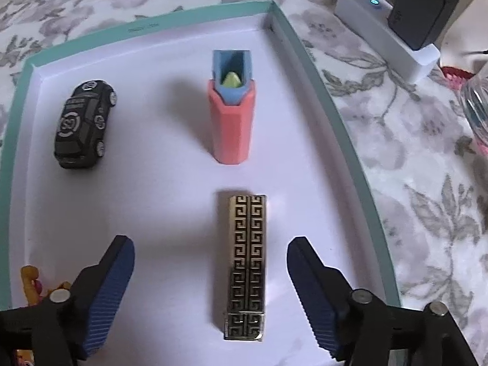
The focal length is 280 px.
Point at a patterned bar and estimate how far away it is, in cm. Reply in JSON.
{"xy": [247, 211], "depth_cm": 15.2}
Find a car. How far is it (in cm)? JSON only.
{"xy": [84, 118], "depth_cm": 17.4}
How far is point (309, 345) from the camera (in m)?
0.132
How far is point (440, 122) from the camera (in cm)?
18.7
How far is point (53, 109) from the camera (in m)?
0.215
